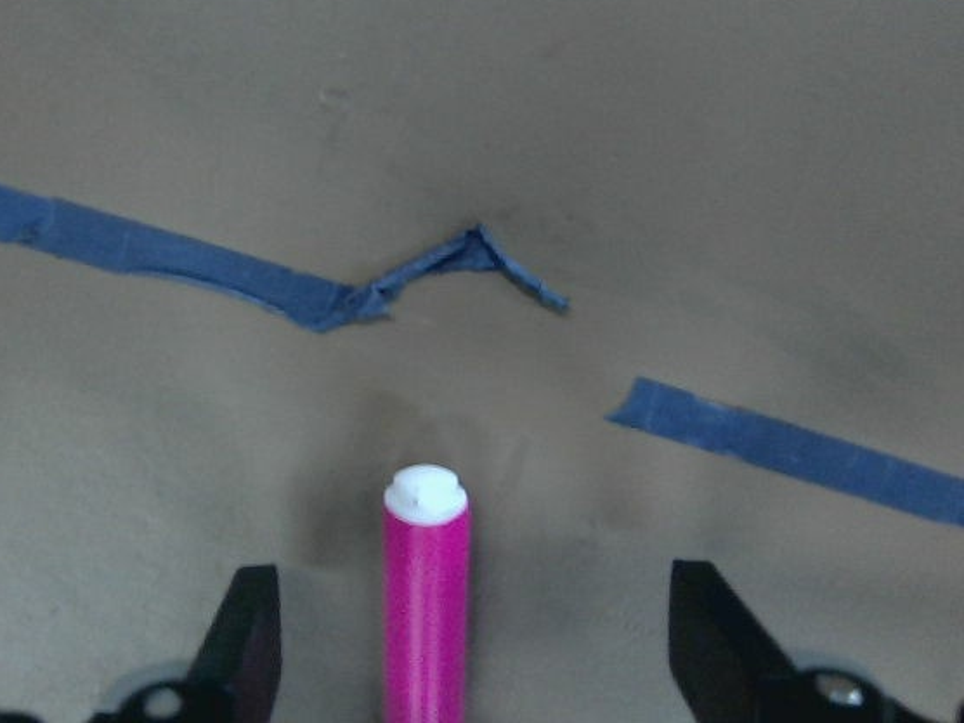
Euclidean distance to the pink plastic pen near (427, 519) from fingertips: 31 millimeters
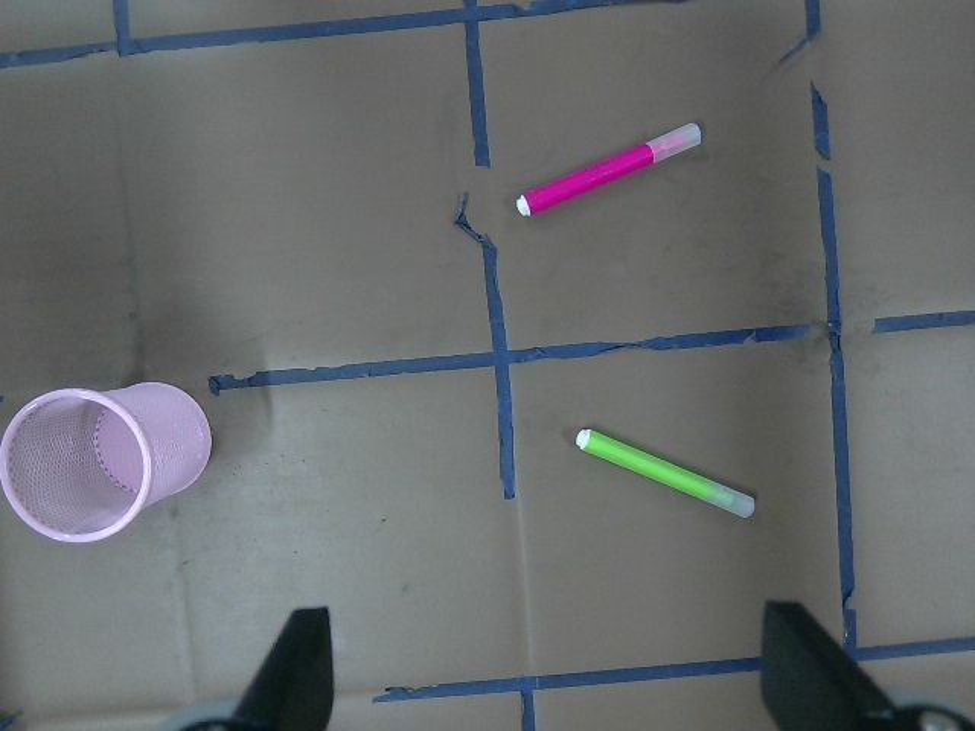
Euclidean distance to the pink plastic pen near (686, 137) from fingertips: 408 millimeters
